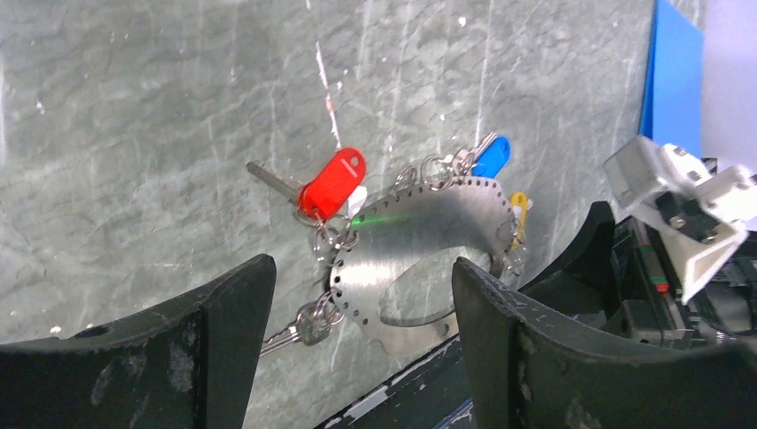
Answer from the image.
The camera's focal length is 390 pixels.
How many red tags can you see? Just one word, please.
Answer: One
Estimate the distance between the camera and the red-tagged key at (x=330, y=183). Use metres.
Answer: 0.213 m
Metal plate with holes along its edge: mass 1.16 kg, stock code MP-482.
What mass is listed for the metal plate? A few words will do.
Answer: 1.16 kg
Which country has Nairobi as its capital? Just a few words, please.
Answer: Kenya
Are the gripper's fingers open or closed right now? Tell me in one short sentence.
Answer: The gripper is open.
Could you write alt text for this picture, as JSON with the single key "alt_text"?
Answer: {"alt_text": "A robot gripper above a scuffed grey surface, with keys on colourful tags around a flat metal plate with holes along its edge."}
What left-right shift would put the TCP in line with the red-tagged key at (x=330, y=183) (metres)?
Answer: left by 0.020 m
